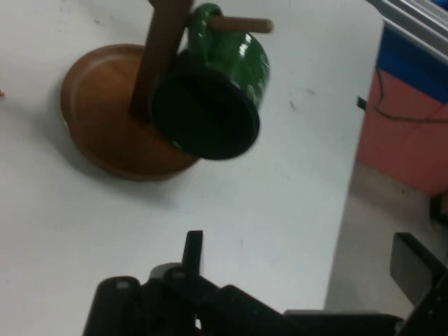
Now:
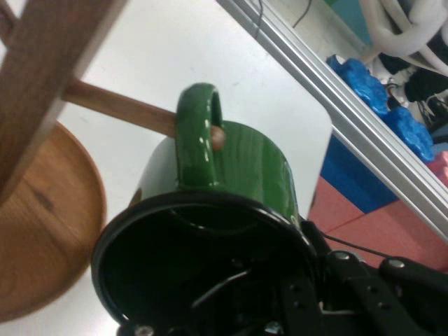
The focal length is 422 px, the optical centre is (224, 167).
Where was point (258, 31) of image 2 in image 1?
out of view
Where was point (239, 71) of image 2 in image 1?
out of view
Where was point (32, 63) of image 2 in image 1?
[172, 10]
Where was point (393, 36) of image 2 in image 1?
out of view
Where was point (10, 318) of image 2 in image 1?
[177, 171]
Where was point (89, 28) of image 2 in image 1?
out of view
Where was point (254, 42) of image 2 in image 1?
out of view
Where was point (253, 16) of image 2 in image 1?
out of view
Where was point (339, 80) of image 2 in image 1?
out of view
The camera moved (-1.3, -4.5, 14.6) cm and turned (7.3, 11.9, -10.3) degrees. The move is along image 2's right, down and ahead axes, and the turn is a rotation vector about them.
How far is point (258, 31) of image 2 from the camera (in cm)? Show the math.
Same point in image 1: out of view, so can't triangulate
Depth: about 71.9 cm
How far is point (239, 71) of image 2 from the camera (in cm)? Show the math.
Same point in image 1: out of view, so can't triangulate
Depth: about 51.6 cm
